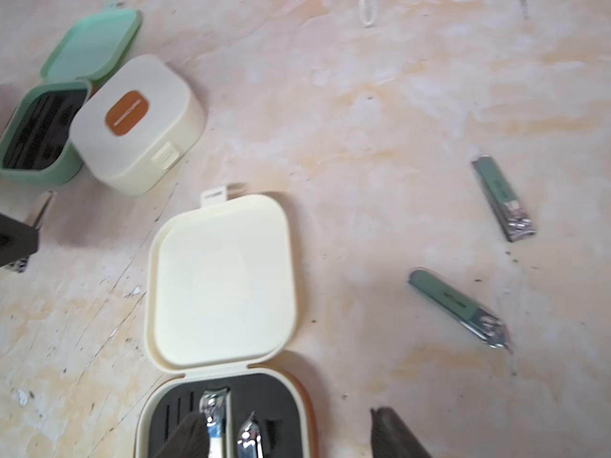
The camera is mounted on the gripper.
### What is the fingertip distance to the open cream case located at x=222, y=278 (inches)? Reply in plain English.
That's about 6 in.

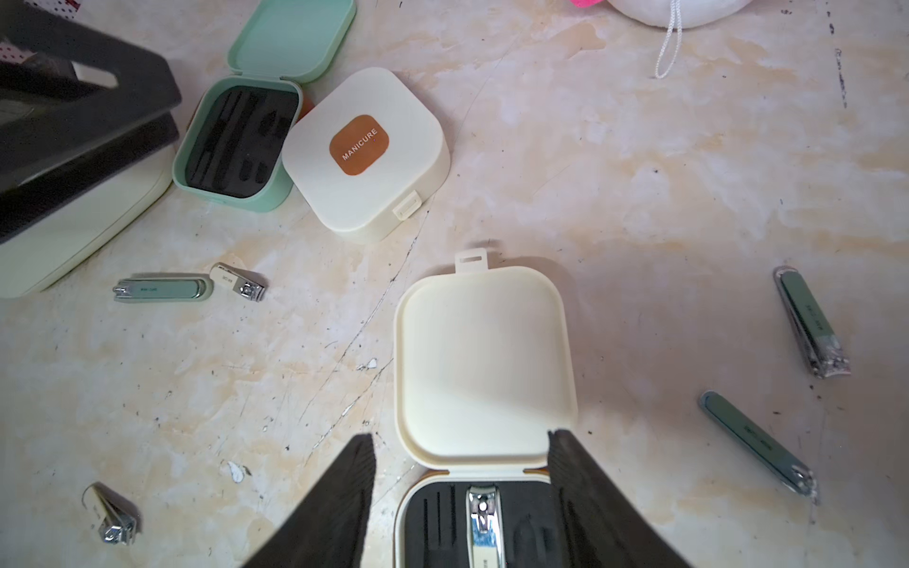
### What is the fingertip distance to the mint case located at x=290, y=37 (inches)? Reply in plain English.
That's about 16 in.

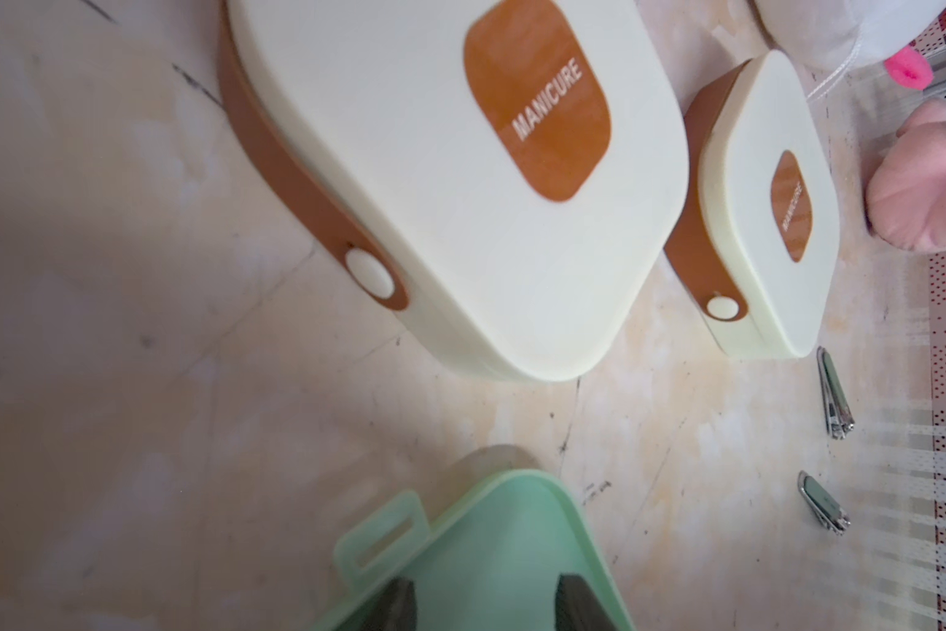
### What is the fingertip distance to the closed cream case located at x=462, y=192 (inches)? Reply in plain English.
That's about 3 in.

